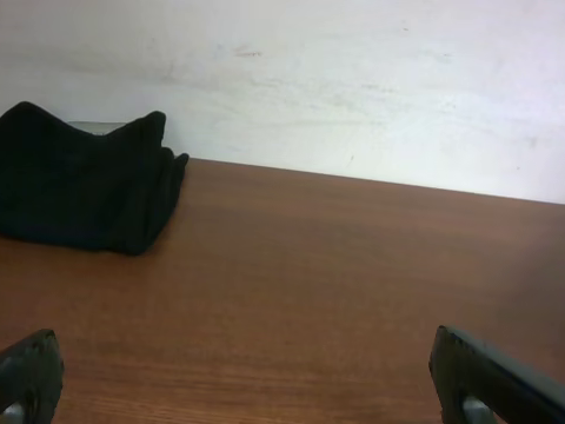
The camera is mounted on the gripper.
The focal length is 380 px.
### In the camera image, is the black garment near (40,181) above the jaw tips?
Yes

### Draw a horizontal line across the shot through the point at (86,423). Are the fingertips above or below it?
Above

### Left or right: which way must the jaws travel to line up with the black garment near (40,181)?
Left

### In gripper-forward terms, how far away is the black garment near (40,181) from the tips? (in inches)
Roughly 13.9 in

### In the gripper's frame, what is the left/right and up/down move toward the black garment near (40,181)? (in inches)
Left: 9.9 in / down: 3.7 in

